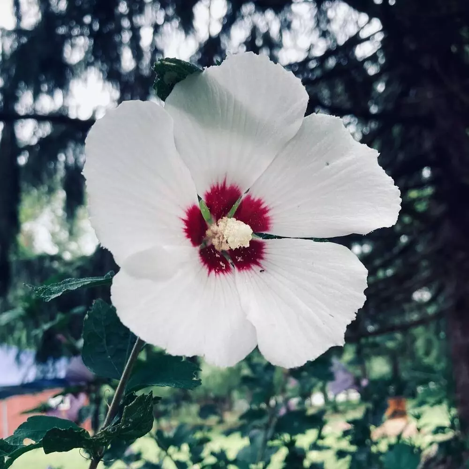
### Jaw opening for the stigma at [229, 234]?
~0.4 inches

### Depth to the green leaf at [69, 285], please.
~9.4 inches

